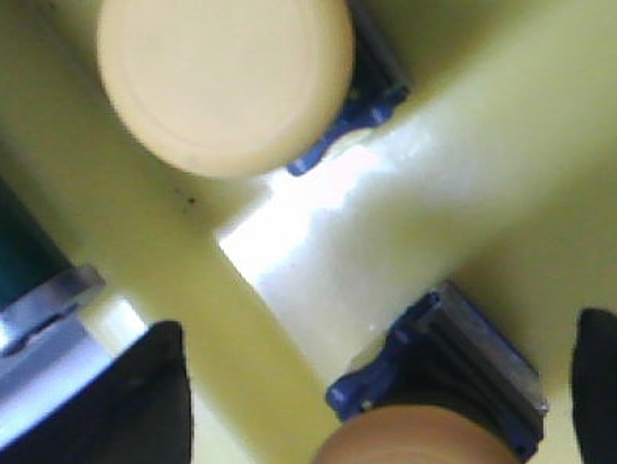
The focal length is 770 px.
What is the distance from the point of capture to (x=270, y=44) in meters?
0.110

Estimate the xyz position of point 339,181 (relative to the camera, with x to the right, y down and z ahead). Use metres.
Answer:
(0.008, -0.013, 0.191)

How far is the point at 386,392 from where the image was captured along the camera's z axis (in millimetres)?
147

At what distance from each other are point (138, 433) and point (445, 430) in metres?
0.044

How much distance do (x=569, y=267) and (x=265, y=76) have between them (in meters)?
0.103

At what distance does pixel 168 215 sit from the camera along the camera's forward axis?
0.197m

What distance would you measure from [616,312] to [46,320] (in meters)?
0.125

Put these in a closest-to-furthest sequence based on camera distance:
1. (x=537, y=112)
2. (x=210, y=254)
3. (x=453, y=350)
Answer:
(x=453, y=350) < (x=537, y=112) < (x=210, y=254)

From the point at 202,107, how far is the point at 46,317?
0.174 ft

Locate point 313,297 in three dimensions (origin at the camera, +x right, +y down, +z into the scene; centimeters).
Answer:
(0.2, 1.6, 19.9)

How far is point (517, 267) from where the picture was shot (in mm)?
185

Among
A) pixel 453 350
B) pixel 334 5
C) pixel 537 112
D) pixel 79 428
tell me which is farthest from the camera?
pixel 537 112

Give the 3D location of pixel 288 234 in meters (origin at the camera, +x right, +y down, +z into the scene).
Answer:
(-0.005, 0.001, 0.197)

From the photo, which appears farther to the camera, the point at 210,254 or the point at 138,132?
the point at 210,254

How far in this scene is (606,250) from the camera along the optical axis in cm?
17.8

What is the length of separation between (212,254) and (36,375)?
2.49 inches

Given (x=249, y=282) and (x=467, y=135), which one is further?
(x=249, y=282)

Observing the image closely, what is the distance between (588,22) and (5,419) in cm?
18.7

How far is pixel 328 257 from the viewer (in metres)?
0.196

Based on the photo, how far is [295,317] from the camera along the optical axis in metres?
0.201

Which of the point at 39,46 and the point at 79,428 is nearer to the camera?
the point at 79,428

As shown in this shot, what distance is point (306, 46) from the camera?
0.359 feet

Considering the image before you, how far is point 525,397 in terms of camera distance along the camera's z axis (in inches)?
6.43
